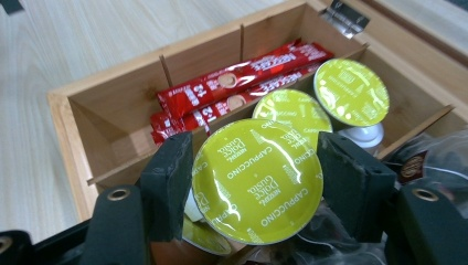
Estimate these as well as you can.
* **the glazed lid at pixel (257, 182)_width:** 4.5cm
* **the glazed lid at pixel (257, 182) vs the wooden box at pixel (103, 107) farther:** the wooden box
